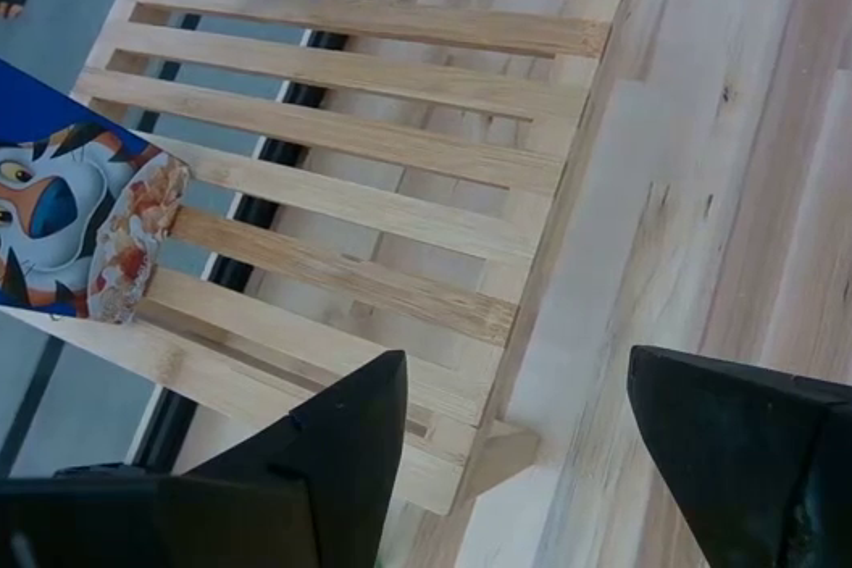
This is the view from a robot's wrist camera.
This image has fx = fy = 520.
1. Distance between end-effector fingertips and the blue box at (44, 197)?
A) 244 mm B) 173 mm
B
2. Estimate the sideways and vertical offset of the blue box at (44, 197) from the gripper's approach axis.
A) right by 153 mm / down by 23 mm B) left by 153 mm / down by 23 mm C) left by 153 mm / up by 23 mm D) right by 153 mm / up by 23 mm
C
